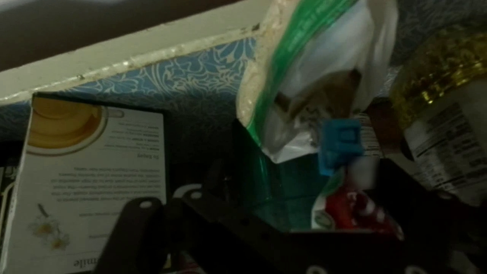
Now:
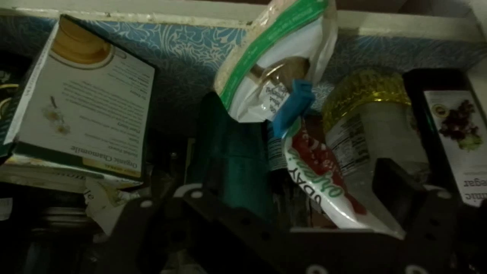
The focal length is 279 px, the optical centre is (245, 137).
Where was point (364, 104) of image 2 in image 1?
[462, 86]
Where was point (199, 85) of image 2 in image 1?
[222, 113]
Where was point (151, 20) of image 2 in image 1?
[131, 67]
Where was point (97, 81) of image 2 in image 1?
[93, 160]
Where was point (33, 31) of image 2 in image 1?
[20, 117]
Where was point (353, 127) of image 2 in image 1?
[451, 124]
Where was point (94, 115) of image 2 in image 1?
[97, 206]
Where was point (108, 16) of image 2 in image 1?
[81, 78]
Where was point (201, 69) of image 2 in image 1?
[217, 97]
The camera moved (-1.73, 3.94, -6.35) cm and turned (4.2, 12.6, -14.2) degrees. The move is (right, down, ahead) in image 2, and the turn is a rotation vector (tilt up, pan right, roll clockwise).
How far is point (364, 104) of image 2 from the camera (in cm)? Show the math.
Match in image 1: (462, 86)
Lens distortion: small
With the camera's turn undone = (462, 86) rotated by (-4.2, -12.6, 14.2) degrees = (379, 152)
Parallax in y = 152 - 104 = 48 px
Pixels from centre = 152 - 137 = 15 px
Depth = (focal length * move down - pixels from centre * move ahead) / parallax = (279 * 3.94 - 15 * (-6.35)) / 48 = (1099.26 - (-95.25)) / 48 = 1194.51 / 48 = 24.9 cm
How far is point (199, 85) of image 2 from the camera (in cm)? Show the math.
Match in image 1: (222, 113)
Lens distortion: small
With the camera's turn undone = (222, 113) rotated by (-4.2, -12.6, 14.2) degrees = (163, 120)
Parallax in x = 163 - 199 = -36 px
Pixels from centre = 163 - 245 = -82 px
Depth = (focal length * move right - pixels from centre * move ahead) / parallax = (279 * (-1.73) - (-82) * (-6.35)) / (-36) = (-482.67 - 520.7) / (-36) = -1003.37 / (-36) = 27.9 cm
